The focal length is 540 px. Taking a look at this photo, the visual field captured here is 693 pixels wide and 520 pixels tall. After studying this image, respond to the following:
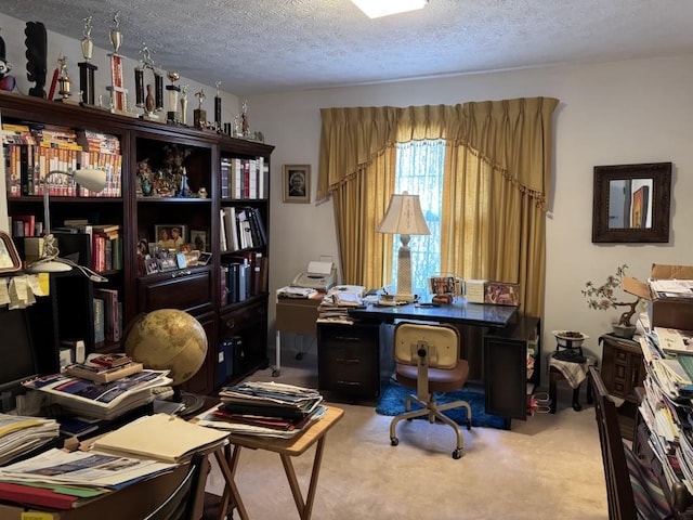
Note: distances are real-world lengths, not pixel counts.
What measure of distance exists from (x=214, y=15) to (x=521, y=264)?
2643mm

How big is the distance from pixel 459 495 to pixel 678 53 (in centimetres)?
308

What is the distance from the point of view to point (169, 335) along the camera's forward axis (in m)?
2.09

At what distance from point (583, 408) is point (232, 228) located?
2809mm

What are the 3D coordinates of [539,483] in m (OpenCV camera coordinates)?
(0.99, 1.14, 2.77)

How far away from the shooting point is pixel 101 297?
3004 millimetres

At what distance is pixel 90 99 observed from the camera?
2.84 metres

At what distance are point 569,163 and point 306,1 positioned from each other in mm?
2269

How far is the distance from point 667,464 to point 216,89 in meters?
4.09

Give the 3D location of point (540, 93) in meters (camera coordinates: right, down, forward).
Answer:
(1.39, -1.19, 3.88)

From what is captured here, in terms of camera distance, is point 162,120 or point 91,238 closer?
point 91,238

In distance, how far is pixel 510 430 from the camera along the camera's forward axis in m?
3.38

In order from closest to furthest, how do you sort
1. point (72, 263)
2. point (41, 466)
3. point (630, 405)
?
1. point (41, 466)
2. point (72, 263)
3. point (630, 405)

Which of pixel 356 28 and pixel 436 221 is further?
pixel 436 221

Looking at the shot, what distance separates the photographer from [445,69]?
3945 millimetres

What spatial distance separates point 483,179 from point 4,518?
3.61 m

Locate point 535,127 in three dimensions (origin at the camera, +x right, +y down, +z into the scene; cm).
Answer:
(135, -95, 387)

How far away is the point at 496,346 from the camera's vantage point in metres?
3.36

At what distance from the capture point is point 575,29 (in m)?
3.01

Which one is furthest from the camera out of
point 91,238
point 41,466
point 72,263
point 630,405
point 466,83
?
point 466,83

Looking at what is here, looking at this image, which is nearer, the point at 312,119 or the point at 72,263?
the point at 72,263

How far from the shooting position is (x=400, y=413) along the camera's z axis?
3.63 meters

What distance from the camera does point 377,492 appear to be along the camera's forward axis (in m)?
2.68
